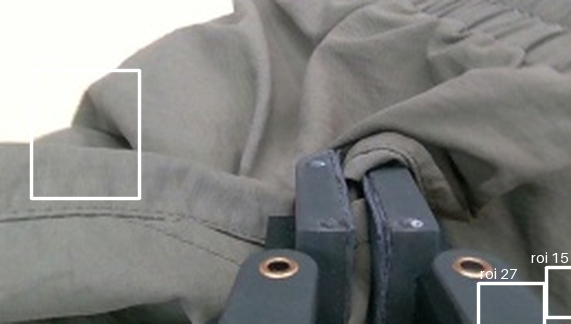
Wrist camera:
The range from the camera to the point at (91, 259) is 4.6 inches.
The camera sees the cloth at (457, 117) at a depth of 4.8 inches.
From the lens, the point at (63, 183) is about 5.1 inches away.
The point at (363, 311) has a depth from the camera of 3.6 inches.
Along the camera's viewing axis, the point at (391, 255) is 3.2 inches out.
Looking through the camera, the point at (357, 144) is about 4.9 inches away.
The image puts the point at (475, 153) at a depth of 4.6 inches.
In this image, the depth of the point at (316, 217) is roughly 3.4 inches.
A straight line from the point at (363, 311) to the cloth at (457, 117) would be 2.3 inches long.
